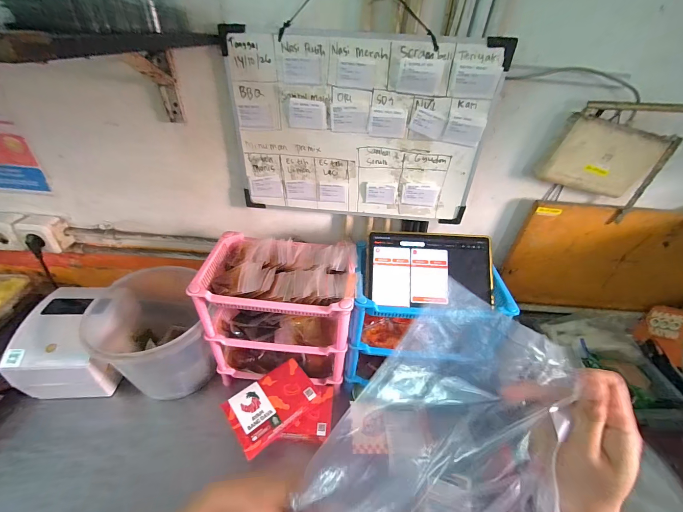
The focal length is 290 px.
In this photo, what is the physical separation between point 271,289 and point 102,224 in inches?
20.38

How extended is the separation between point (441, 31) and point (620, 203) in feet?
1.794

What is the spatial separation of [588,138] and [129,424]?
115.8 cm

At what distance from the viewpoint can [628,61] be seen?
0.512 m

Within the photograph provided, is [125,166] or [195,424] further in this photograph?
[195,424]

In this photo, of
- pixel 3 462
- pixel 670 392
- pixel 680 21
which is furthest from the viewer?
pixel 670 392

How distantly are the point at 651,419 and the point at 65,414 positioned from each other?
4.301ft

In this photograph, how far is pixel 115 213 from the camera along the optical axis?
0.719m

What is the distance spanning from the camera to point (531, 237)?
703mm

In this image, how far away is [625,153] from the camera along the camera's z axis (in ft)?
1.911

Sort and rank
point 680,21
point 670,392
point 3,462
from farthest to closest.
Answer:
point 670,392
point 3,462
point 680,21

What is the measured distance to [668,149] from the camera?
0.581 metres

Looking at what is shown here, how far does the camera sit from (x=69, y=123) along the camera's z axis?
0.599 m

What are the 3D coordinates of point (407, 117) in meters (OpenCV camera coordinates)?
(0.123, -0.260, 0.547)

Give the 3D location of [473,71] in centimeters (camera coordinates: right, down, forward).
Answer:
(22.3, -31.0, 49.1)

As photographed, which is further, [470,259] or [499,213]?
[499,213]

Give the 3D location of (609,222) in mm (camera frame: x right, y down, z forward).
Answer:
(625, -79, 682)

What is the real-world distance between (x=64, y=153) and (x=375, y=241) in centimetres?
69.8

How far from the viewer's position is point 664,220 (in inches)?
27.20

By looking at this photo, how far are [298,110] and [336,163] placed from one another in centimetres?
12.3

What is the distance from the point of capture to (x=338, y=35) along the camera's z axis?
0.484 m

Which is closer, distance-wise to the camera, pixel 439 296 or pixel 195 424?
pixel 439 296

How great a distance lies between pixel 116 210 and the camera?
2.347 ft
